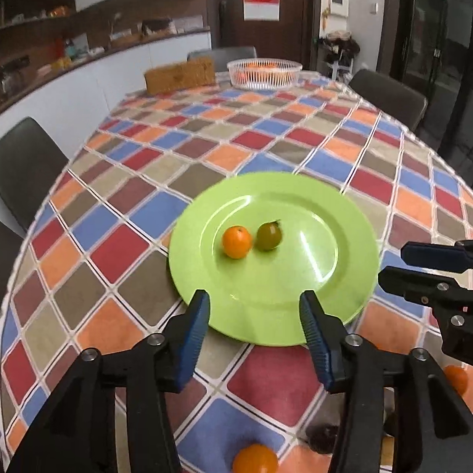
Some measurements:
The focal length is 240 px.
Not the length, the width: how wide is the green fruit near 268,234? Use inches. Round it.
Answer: approx. 1 inch
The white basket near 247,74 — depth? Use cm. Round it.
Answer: approx. 64 centimeters
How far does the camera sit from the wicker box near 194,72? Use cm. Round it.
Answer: approx. 65 centimeters
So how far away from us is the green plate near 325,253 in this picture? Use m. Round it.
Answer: approx. 0.24 meters
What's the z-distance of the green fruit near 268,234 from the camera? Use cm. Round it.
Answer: approx. 23 centimeters
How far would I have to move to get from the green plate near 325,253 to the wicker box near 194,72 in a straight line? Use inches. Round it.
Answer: approx. 30 inches
